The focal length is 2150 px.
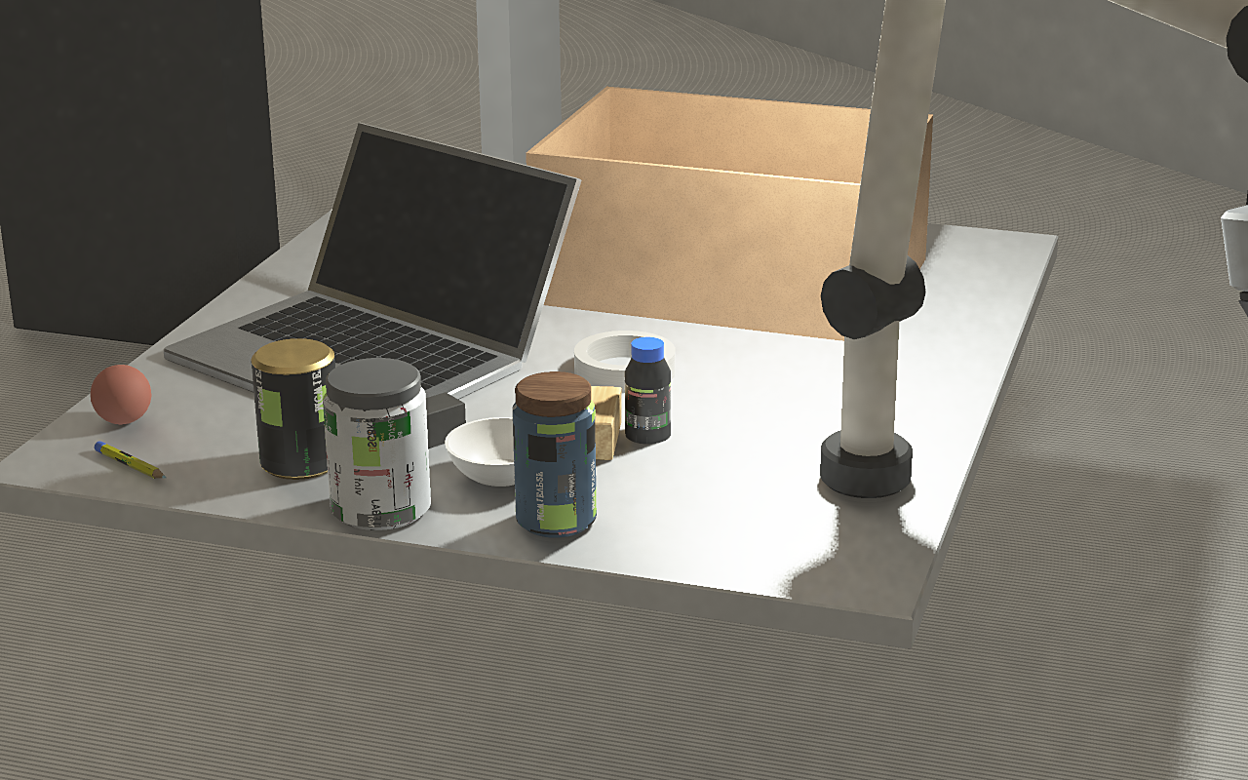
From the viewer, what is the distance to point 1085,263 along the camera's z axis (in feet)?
13.62

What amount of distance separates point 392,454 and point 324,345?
0.563 feet

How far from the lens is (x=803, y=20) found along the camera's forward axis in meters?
5.56

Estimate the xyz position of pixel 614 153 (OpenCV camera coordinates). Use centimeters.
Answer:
(-1.1, -27.5, 250.0)

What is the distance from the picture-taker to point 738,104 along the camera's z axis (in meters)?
2.43

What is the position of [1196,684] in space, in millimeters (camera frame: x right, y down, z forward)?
(737, 380, 2766)

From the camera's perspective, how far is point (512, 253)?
217.8 centimetres

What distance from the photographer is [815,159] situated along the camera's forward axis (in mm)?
2423

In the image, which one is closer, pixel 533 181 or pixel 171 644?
pixel 533 181

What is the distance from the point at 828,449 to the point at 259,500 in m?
0.51

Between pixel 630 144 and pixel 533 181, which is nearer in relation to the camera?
pixel 533 181

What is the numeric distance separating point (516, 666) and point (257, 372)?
1008mm

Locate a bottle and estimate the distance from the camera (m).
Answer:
(647, 393), 1.977 m

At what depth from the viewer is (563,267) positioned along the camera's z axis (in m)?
2.29

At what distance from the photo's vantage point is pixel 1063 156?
476.0 cm

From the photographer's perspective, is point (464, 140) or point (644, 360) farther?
point (464, 140)

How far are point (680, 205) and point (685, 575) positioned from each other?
0.56 m

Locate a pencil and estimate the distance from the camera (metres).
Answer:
(129, 460), 1.957 metres

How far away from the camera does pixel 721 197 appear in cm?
220.0
